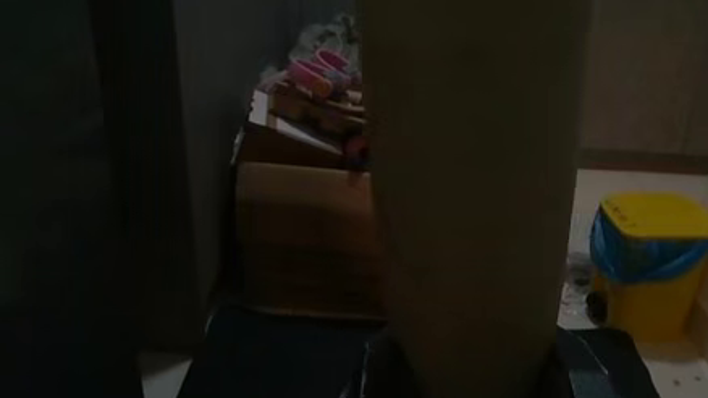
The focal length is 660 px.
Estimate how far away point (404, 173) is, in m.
0.07
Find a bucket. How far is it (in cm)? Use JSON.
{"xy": [652, 238], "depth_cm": 122.3}
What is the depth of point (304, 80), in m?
1.35
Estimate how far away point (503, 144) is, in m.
0.07
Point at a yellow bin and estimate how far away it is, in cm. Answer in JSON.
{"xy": [634, 212], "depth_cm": 132.6}
